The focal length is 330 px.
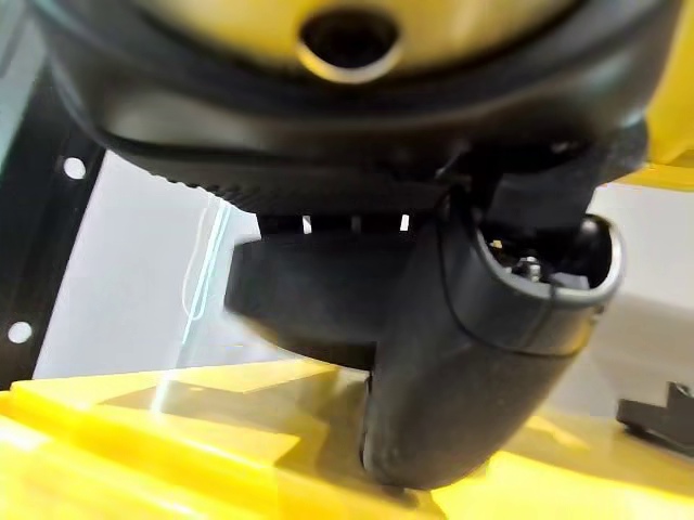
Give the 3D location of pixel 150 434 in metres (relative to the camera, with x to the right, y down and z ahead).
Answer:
(-0.054, 0.041, 0.086)

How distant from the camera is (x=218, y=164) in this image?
64 millimetres

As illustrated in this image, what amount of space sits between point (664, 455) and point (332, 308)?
0.734 feet

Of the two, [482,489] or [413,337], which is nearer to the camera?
[413,337]

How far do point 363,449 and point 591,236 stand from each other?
74mm

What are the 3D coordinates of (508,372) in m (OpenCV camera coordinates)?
(0.029, 0.019, 0.064)

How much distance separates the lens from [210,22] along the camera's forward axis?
4.1 cm

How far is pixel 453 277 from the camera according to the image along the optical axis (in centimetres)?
6.2

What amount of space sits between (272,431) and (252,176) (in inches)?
2.91

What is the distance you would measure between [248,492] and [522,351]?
6.9 centimetres

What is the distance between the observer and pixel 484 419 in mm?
71

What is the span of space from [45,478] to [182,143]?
82 millimetres

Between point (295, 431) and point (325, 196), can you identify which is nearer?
point (325, 196)

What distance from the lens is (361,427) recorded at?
4.04 inches

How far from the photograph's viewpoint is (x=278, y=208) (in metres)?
0.08

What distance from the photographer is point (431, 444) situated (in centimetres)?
7.6

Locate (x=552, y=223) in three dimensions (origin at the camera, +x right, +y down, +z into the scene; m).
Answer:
(0.037, -0.010, 0.064)

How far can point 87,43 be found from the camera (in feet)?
0.14

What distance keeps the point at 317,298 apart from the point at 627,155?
0.07 meters

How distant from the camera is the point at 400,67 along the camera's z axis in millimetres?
46
